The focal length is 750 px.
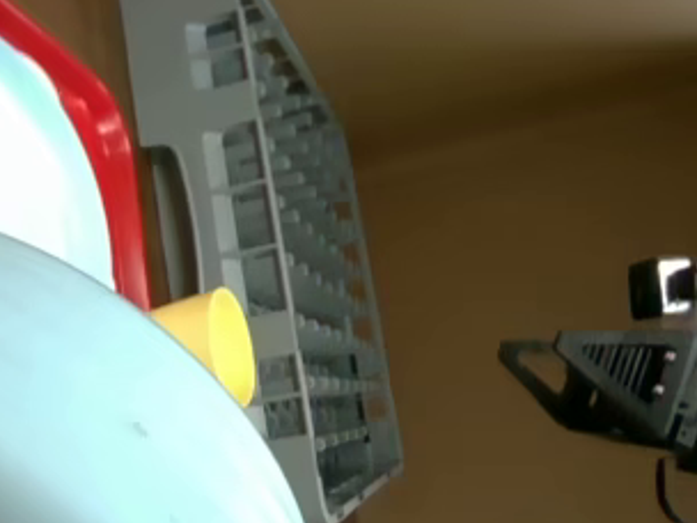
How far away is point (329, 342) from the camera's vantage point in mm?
748

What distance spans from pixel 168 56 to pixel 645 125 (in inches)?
27.63

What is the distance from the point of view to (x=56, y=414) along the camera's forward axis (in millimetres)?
60

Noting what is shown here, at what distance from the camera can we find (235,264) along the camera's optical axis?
0.57 m

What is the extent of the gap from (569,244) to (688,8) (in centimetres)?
31.6

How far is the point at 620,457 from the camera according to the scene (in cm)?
99.3

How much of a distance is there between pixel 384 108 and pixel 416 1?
238 mm

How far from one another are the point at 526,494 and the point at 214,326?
718 mm

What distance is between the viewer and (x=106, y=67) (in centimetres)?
57.3

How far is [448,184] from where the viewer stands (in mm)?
1073

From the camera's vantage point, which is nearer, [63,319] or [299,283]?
[63,319]

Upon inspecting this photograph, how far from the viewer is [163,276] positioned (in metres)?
0.58

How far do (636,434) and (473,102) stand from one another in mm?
666

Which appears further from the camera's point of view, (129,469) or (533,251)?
(533,251)

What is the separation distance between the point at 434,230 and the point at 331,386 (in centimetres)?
41.3

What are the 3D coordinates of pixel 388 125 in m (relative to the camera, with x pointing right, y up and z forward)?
(0.055, 0.191, 1.075)

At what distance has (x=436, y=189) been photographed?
1075 mm

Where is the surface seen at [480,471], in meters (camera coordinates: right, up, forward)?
(0.182, -0.292, 1.020)

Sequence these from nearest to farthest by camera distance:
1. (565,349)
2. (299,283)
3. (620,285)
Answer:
(565,349)
(299,283)
(620,285)

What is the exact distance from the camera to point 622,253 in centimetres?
102.3

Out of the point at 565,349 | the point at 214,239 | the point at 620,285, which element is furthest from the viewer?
the point at 620,285

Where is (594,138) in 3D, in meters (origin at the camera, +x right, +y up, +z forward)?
(0.339, 0.167, 1.056)
